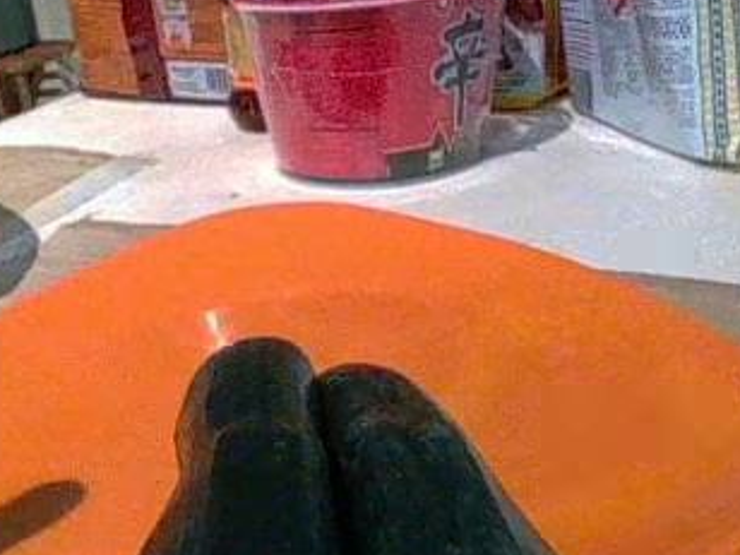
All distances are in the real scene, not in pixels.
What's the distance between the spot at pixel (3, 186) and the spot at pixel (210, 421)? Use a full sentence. The actual distance between the spot at pixel (3, 186) and the spot at pixel (210, 421) is close to 450 mm.
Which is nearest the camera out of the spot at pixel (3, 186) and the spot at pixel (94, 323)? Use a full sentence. Looking at the spot at pixel (3, 186) and the spot at pixel (94, 323), the camera sits closer to the spot at pixel (94, 323).
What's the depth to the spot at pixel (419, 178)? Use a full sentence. Seen from the camera, the spot at pixel (419, 178) lies at a depth of 444 mm.
